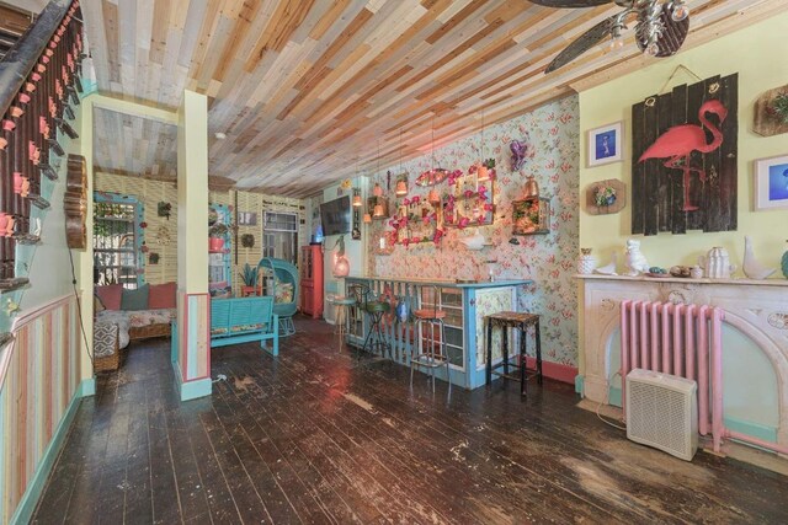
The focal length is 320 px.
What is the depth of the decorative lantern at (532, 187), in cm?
347.6
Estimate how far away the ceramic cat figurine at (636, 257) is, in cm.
263.1
